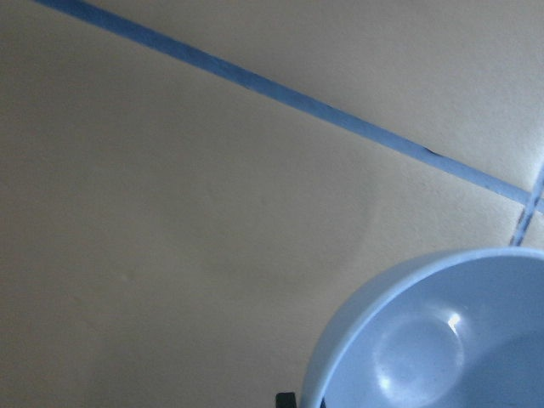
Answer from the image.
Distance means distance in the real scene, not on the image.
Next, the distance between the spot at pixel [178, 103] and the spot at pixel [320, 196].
0.110 metres
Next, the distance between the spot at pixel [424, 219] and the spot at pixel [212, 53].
0.188 metres
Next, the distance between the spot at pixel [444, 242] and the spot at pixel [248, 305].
0.155 metres
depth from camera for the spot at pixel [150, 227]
0.244 metres
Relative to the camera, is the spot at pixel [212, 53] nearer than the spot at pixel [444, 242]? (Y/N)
Y
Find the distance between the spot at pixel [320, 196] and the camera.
0.269 metres
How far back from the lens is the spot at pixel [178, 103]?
0.238 metres
